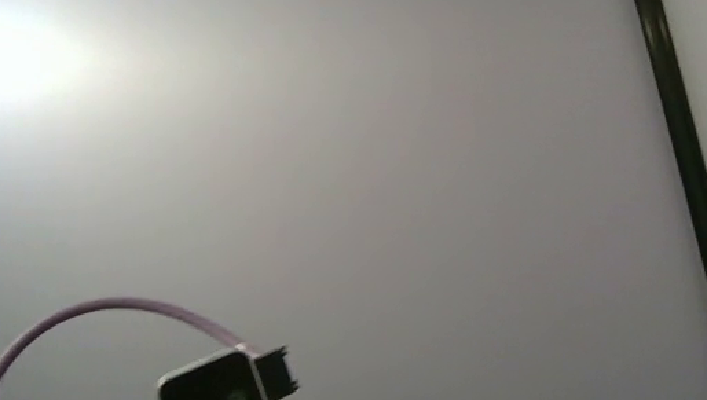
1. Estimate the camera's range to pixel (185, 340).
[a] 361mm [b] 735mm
[b] 735mm
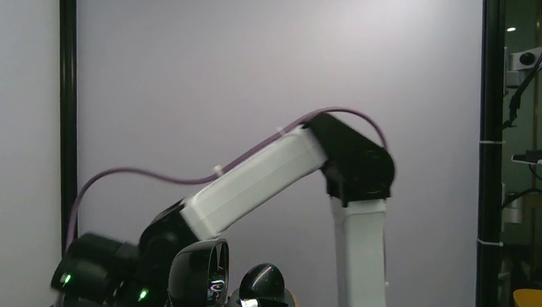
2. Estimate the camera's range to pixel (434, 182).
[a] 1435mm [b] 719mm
[b] 719mm
